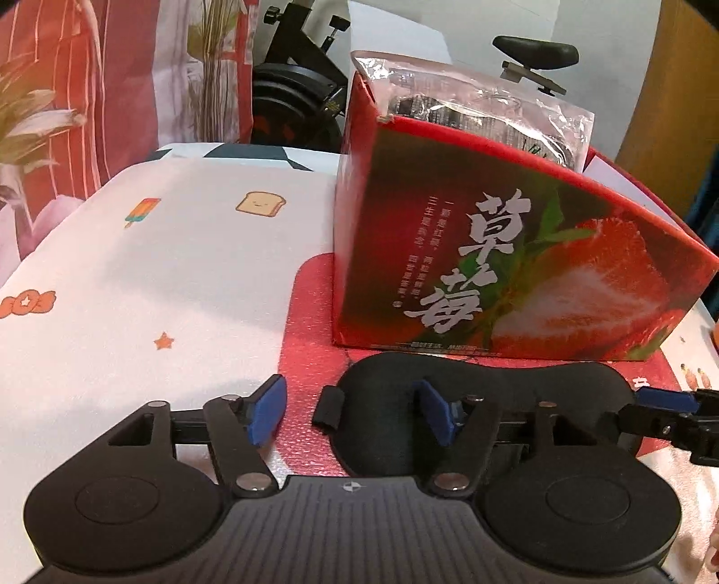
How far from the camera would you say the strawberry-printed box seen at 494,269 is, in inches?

It's 5.6 inches away.

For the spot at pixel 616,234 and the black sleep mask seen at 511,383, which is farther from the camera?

It would be the black sleep mask seen at 511,383.

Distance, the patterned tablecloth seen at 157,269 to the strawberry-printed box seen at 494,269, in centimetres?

My estimate is 20.3 centimetres.

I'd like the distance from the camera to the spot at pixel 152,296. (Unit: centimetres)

Approximately 17.8 centimetres.

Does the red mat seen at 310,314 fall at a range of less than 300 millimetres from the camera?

yes

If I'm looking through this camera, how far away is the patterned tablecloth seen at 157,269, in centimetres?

19.6 centimetres from the camera.

